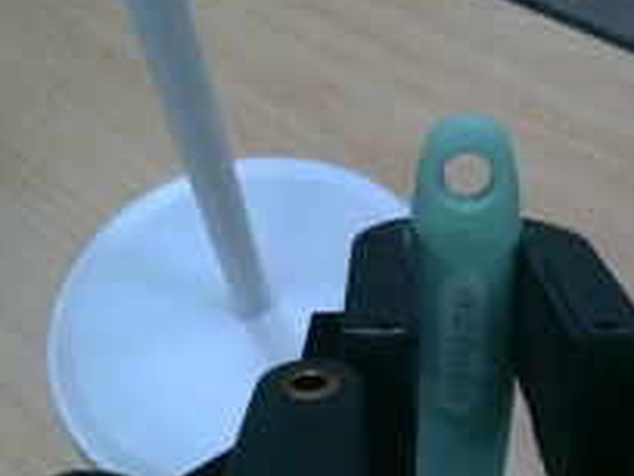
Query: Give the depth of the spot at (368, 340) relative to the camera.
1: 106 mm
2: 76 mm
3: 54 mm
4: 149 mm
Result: 2
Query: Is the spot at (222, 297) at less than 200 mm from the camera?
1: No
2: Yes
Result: 1
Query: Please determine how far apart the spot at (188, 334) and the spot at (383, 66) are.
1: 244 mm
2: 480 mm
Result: 1
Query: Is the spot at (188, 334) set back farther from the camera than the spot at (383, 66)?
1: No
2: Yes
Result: 1
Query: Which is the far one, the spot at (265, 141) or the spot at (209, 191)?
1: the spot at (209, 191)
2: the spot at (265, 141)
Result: 2
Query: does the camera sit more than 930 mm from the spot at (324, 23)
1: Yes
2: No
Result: 2
